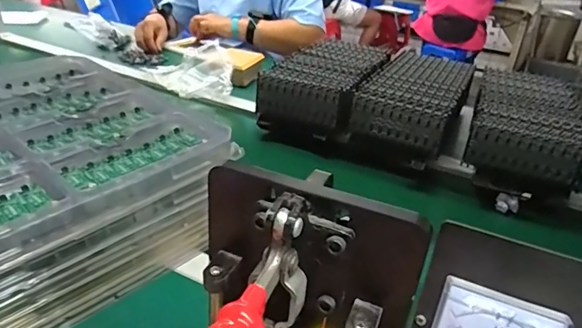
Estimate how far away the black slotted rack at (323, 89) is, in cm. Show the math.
Opposite edges: (257, 124), (390, 54)
Real span ≈ 31.4 cm
Span in the image = √((390 − 257)² + (124 − 54)²) = 150 px
Focal length ≈ 450 px
Distance from the camera = focal length × real span / span in the image = 450 × 31.4 / 150 = 94.2 cm
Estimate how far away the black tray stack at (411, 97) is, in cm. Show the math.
Opposite edges: (359, 86), (458, 114)
Real span ≈ 20.3 cm
Span in the image = √((458 − 359)² + (114 − 86)²) = 103 px
Distance from the camera = focal length × real span / span in the image = 450 × 20.3 / 103 = 88.7 cm
